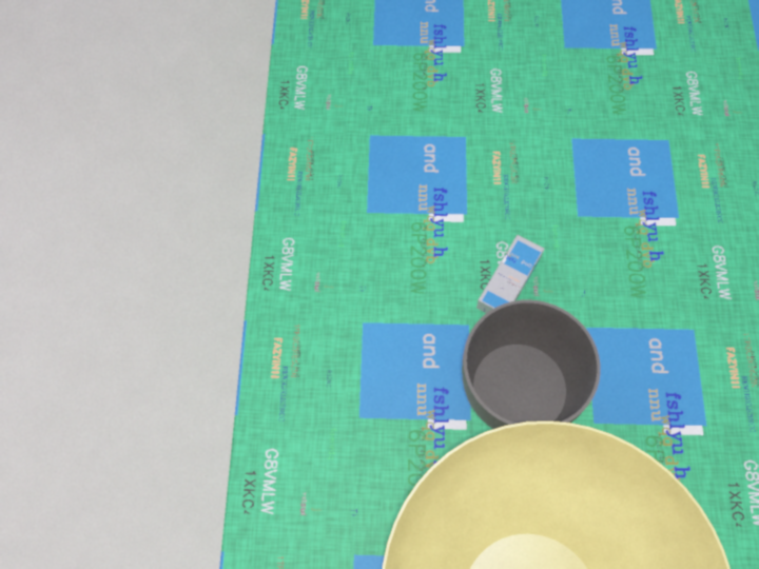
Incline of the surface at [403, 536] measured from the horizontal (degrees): 74
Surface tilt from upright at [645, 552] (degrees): 34
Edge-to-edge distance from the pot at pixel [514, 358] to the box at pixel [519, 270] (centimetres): 1.6
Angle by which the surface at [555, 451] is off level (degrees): 69
